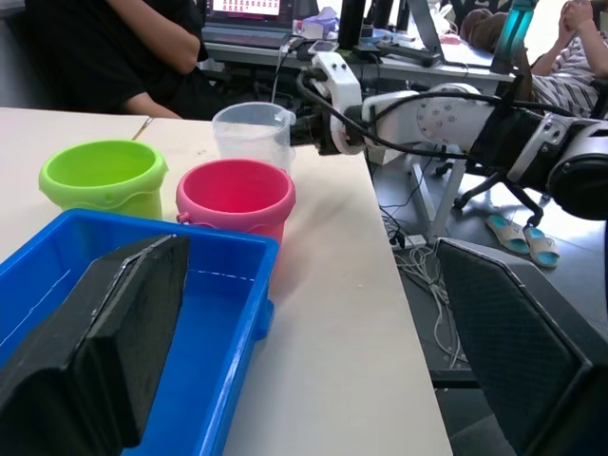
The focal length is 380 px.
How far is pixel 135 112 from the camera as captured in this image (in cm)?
92.1

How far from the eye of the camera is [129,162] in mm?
420

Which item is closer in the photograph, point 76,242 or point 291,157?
point 76,242

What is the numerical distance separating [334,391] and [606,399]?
0.873 feet

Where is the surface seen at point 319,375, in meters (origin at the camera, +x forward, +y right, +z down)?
(0.308, 0.014, 0.122)

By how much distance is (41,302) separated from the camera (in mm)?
291

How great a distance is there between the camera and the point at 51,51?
2.934 feet

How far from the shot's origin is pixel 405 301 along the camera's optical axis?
1.253 feet

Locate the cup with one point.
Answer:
(254, 133)

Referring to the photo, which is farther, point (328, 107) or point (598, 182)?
point (328, 107)

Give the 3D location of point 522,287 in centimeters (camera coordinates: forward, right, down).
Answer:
(6.7, 3.9, 1.1)

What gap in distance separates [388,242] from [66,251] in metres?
0.333

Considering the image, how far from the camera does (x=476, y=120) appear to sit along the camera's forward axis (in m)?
0.358

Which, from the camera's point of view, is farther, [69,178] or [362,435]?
[69,178]

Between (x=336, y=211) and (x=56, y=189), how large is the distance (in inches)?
12.37

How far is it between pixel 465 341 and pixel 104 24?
1.054 m

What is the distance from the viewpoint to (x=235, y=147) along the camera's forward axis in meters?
0.431

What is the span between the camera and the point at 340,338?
340 millimetres
